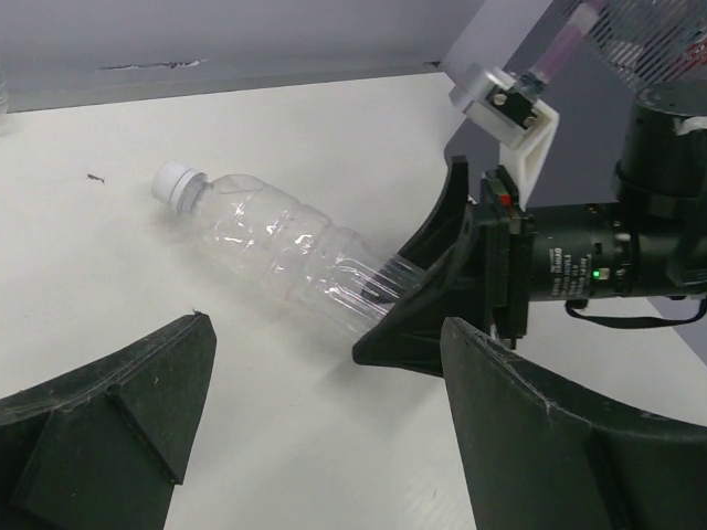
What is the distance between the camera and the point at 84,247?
Roughly 311 mm

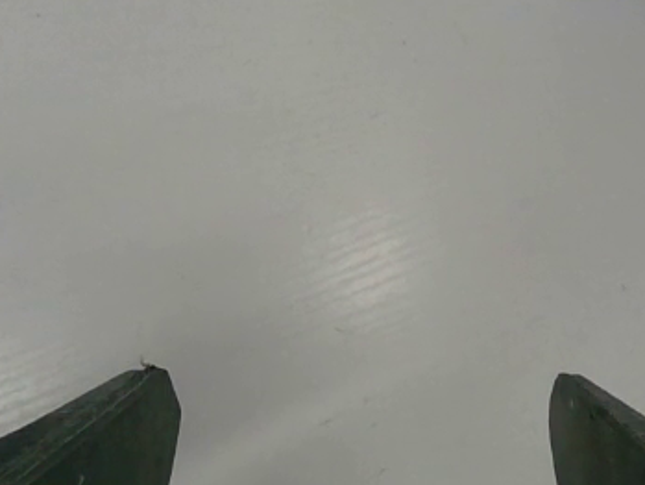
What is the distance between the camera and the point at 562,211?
Roughly 353 mm

